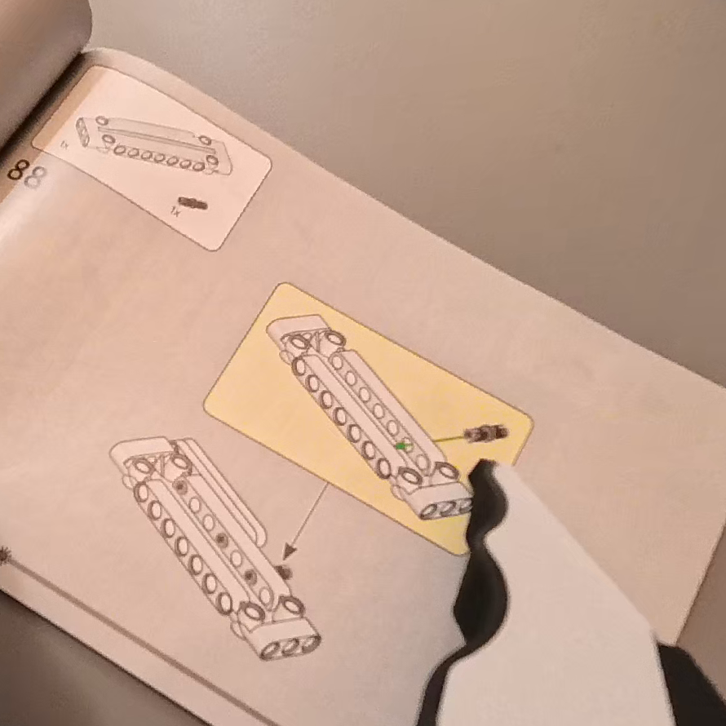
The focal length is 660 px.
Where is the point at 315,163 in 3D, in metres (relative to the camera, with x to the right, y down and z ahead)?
(-0.015, -0.047, 0.181)

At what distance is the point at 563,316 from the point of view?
18.0 centimetres

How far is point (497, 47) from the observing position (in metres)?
0.213

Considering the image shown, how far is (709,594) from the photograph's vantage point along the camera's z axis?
6.26 inches

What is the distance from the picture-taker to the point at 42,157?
15.8cm

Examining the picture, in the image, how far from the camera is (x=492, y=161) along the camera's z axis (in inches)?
7.74

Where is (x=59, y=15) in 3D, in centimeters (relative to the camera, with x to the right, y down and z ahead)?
(-7.5, -8.2, 16.5)

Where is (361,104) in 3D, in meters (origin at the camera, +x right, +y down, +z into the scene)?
(-0.004, -0.065, 0.196)

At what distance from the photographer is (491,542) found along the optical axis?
10.3cm

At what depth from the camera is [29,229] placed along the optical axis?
14.9 centimetres

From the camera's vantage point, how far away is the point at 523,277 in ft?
0.600

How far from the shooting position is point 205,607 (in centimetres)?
12.9
